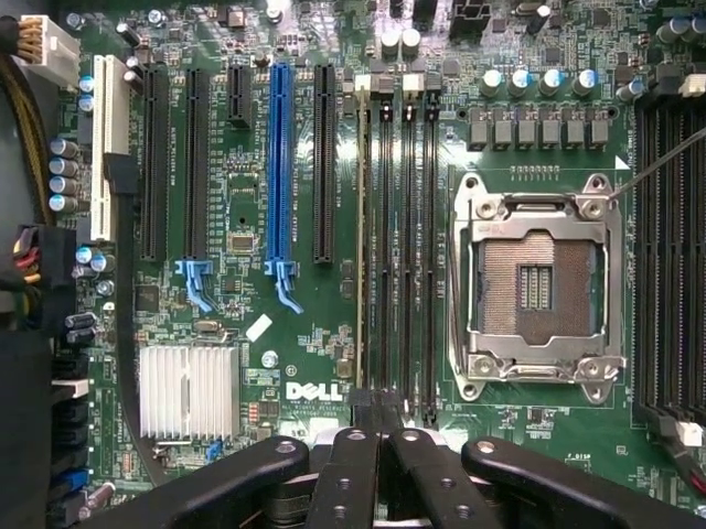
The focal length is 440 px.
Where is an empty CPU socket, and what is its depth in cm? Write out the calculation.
Pixel: (537, 289)
Edge pixels: (536, 194), (538, 383)
Size in pixels = √((538 − 536)² + (383 − 194)²) = 189 px
Real size ≈ 8.3 cm
Depth = focal length × real size ÷ size in pixels = 440 × 8.3 ÷ 189 = 19.3 cm
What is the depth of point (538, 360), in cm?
19.0
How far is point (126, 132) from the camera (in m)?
0.207
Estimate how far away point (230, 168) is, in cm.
20.7
